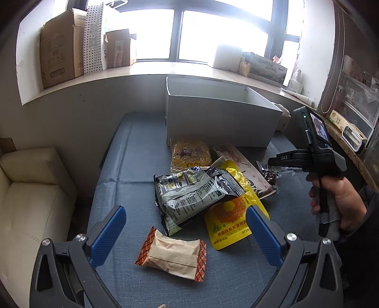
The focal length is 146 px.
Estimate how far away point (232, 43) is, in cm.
58.2
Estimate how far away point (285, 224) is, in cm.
20.7
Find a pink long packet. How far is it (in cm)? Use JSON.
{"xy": [246, 170], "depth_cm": 26.7}
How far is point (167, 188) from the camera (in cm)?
22.3
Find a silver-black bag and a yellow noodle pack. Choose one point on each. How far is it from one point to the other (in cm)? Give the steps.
Silver-black bag: pixel (194, 193), depth ≈ 20.8 cm
Yellow noodle pack: pixel (191, 156), depth ≈ 28.1 cm
Difference across the image ≈ 5.7 cm
Depth difference = 28.1 - 20.8 = 7.3 cm
Distance = √(difference across the image² + depth difference²) = √(5.7² + 7.3²) = 9.3 cm
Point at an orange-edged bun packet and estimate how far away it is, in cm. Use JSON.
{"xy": [172, 257], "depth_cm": 15.0}
